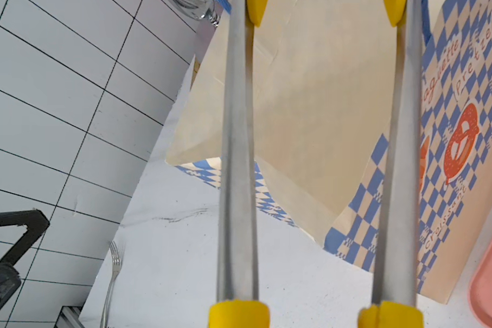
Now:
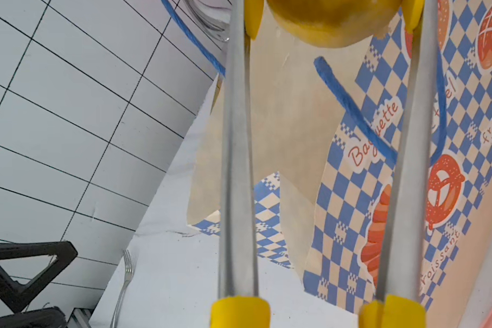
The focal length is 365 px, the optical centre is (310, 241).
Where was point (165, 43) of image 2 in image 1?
[138, 27]
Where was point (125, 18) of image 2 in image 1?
[94, 2]
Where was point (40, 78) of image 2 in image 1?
[10, 67]
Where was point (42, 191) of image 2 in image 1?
[20, 185]
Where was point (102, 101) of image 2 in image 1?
[76, 89]
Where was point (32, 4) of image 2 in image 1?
out of view
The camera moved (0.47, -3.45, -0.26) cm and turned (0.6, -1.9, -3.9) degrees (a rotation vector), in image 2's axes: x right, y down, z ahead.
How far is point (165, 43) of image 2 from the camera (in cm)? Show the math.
Match in image 1: (138, 27)
Lens distortion: small, but non-square pixels can throw off triangulation
Depth by eye ≈ 72.4 cm
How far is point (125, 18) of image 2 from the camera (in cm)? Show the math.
Match in image 1: (94, 2)
Lens distortion: small, but non-square pixels can throw off triangulation
Depth by eye ≈ 65.7 cm
